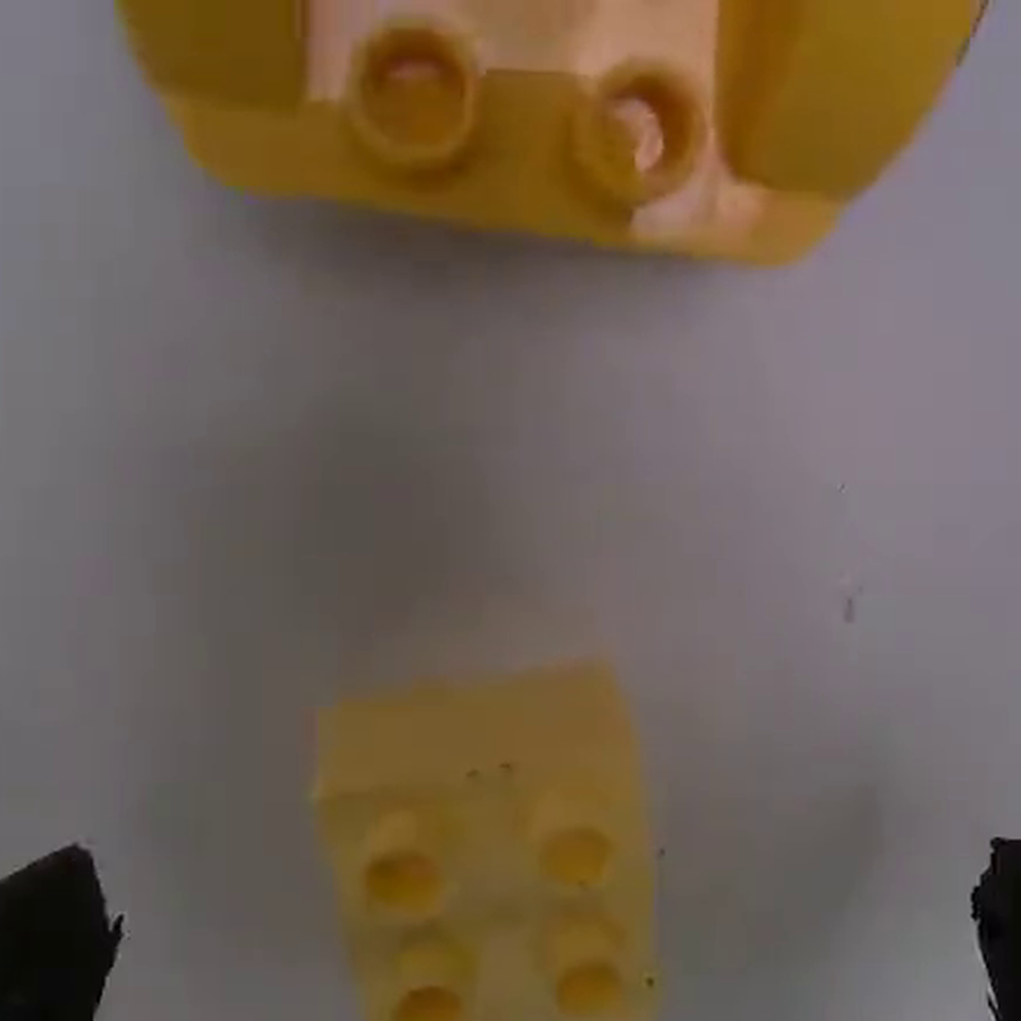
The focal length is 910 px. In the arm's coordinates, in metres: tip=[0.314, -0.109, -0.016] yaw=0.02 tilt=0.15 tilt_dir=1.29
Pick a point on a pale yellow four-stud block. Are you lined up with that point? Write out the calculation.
Pale yellow four-stud block: at (491, 875)
Spot straight below the gripper: (547, 896)
Gap right in the picture ≈ -0.006 m
Gap up in the picture ≈ 0.006 m
Picture right, in the arm's axes = (cos(yaw), sin(yaw)) = (cos(0.02), sin(0.02)) = (1.000, 0.020)
Picture up, in the arm's axes = (-sin(yaw), cos(yaw)) = (-0.020, 1.000)
Move = gap right · picture right + gap up · picture up = -0.006 · (1.000, 0.020) + 0.006 · (-0.020, 1.000) = (-0.006, 0.006) m
Goal = tip + move = (0.314, -0.109) + (-0.006, 0.006) = (0.308, -0.103) m
Length of the move = √((-0.006)² + 0.006²) = 0.008 m
Lined up (within 0.02 m)? 0.008 < 0.02, so yes
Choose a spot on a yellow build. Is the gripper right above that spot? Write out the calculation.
Yellow build: at (570, 152)
Spot straight below the gripper: (547, 896)
Gap right in the picture ≈ 0.001 m
Gap up in the picture ≈ 0.071 m
Picture right, in the arm's axes = (cos(yaw), sin(yaw)) = (cos(0.02), sin(0.02)) = (1.000, 0.020)
Picture up, in the arm's axes = (-sin(yaw), cos(yaw)) = (-0.020, 1.000)
Move = gap right · picture right + gap up · picture up = 0.001 · (1.000, 0.020) + 0.071 · (-0.020, 1.000) = (0.000, 0.071) m
Goal = tip + move = (0.314, -0.109) + (0.000, 0.071) = (0.314, -0.038) m
Length of the move = √(0.000² + 0.071²) = 0.071 m
Lined up (within 0.02 m)? 0.071 ≥ 0.02, so no
